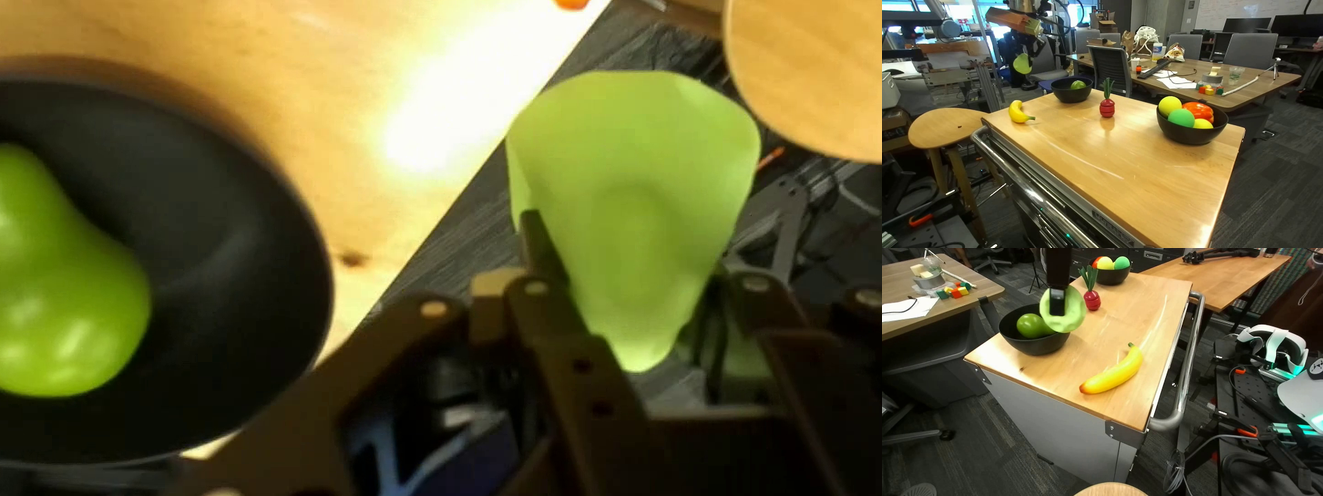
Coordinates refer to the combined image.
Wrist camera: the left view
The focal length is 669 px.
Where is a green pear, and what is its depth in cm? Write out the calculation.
Location: (43, 302)
Edge pixels: (43, 163), (49, 398)
Size in pixels = √((49 - 43)² + (398 - 163)²) = 235 px
Physical size ≈ 8.8 cm
Distance from the camera = focal length · physical size / size in pixels = 669 · 8.8 / 235 = 25.1 cm
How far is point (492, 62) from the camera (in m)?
0.292
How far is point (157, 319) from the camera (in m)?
0.305
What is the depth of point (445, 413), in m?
0.119
